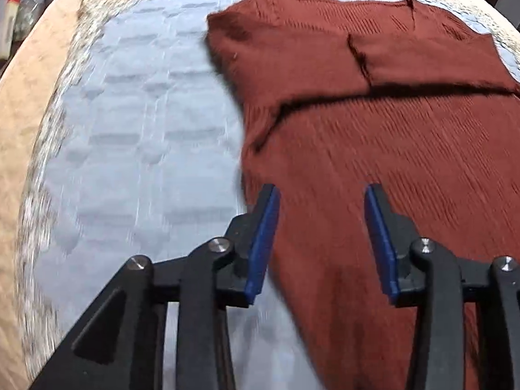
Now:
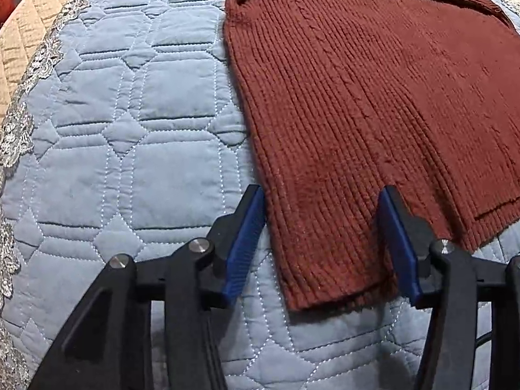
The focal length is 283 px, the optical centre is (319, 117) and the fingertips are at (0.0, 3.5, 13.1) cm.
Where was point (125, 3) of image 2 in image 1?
[112, 133]
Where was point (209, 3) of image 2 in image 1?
[217, 142]
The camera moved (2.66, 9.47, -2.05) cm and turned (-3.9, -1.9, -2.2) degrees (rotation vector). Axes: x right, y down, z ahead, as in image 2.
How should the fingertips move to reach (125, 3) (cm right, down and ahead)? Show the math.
Match in image 1: (112, 133)
Lens distortion: too large to triangulate
Depth by eye ≈ 18.7 cm
Right of the camera ≈ -16.8 cm
Down from the camera ≈ -9.9 cm
From the fingertips = (right, down, depth) - fingertips = (-16.8, -9.9, 18.7) - (0.0, 3.5, 13.1) = (-16.8, -13.4, 5.6) cm
Is that point where the fingertips would close? no
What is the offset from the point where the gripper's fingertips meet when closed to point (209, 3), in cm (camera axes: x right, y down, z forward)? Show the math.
Match in image 1: (217, 142)
Lens distortion: too large to triangulate
Depth by eye ≈ 20.4 cm
Right of the camera ≈ -9.0 cm
Down from the camera ≈ -9.3 cm
From the fingertips = (right, down, depth) - fingertips = (-9.0, -9.3, 20.4) - (0.0, 3.5, 13.1) = (-9.0, -12.8, 7.3) cm
Is that point where the fingertips would close? no
